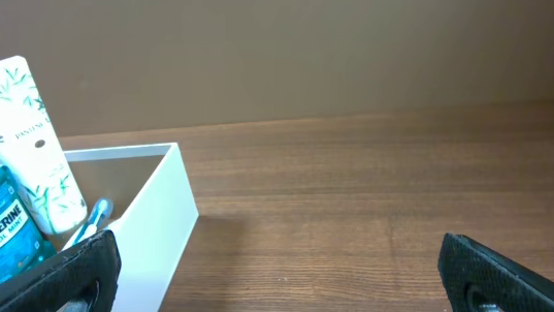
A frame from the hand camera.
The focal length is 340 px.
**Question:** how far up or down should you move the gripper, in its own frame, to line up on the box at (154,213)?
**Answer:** For the arm to point straight at the box at (154,213), its up/down shift in the gripper frame is 12.7 cm down.

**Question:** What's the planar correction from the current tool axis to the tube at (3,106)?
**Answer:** It's 27.0 cm left and 4.3 cm down in the gripper's frame.

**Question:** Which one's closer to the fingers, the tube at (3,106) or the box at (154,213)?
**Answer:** The box, it's closer.

